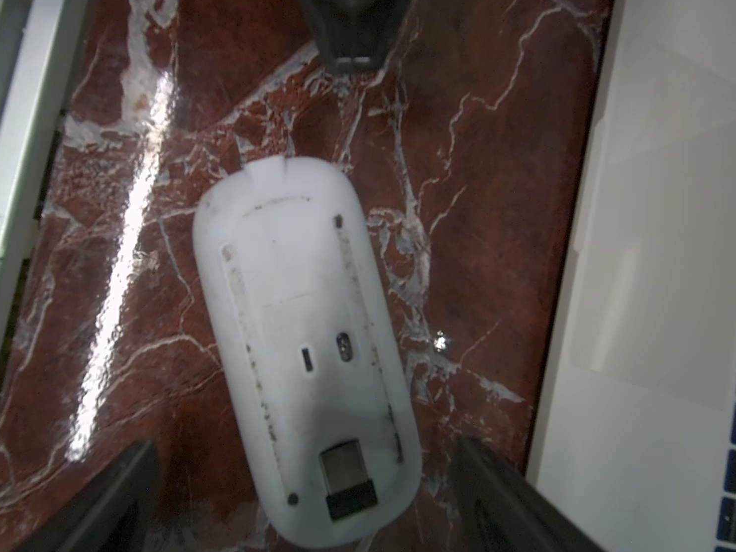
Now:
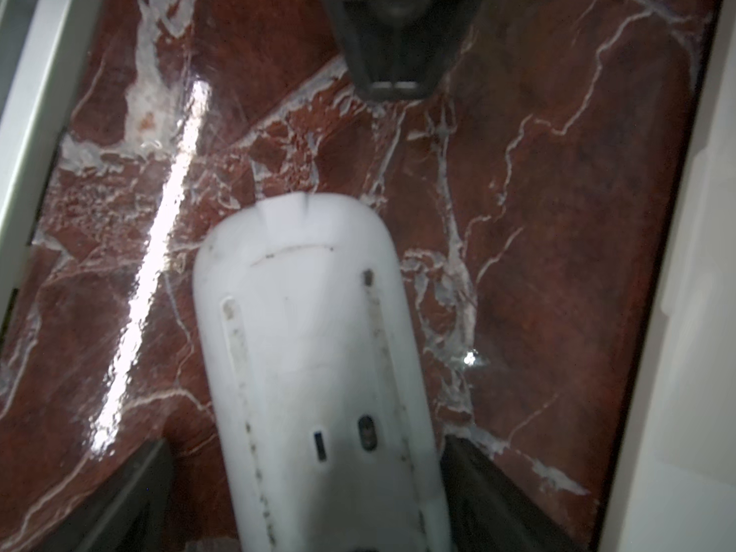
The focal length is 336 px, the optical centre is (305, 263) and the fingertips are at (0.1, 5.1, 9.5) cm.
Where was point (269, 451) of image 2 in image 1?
[266, 365]
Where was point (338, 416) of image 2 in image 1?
[320, 334]
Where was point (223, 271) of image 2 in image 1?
[220, 222]
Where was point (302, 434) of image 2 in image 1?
[292, 350]
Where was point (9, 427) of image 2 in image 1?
[31, 376]
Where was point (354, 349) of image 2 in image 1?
[330, 279]
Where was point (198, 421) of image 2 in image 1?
[201, 362]
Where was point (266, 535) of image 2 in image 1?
[268, 433]
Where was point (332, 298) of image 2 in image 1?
[310, 239]
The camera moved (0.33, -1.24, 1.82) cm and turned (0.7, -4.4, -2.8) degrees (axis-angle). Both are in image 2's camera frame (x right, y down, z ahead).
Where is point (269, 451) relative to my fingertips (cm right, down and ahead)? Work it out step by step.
In image 1: (266, 365)
Lens distortion: small
With the camera's turn undone = (266, 365) rotated by (-0.7, 4.4, 2.8) degrees = (287, 367)
Shift in y = 367 − 451 = -84 px
Pixels from centre = 367 − 263 = 104 px
Depth = (focal length × move down − pixels from centre × move ahead) / shift = (336 × (-1.24) − 104 × 1.82) / (-84) = (-416.64 − 189.28) / (-84) = -605.92 / (-84) = 7.2 cm
Right of the camera ≈ -0.8 cm
Down from the camera ≈ 3.8 cm
From the fingertips = (right, down, depth) − fingertips = (-0.8, 3.8, 7.2) − (0.1, 5.1, 9.5) = (-0.9, -1.3, -2.3) cm
Is that point where the fingertips would close? no
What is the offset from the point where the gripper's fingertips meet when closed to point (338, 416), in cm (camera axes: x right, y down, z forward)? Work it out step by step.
In image 1: (320, 334)
Lens distortion: small
With the camera's turn undone = (320, 334) rotated by (-0.7, 4.4, 2.8) degrees = (342, 340)
Shift in y = 340 − 416 = -76 px
Pixels from centre = 340 − 263 = 77 px
Depth = (focal length × move down − pixels from centre × move ahead) / shift = (336 × (-1.24) − 77 × 1.82) / (-76) = (-416.64 − 140.14) / (-76) = -556.78 / (-76) = 7.3 cm
Right of the camera ≈ 0.7 cm
Down from the camera ≈ 3.1 cm
From the fingertips = (right, down, depth) − fingertips = (0.7, 3.1, 7.3) − (0.1, 5.1, 9.5) = (0.6, -2.0, -2.2) cm
Is that point where the fingertips would close? no
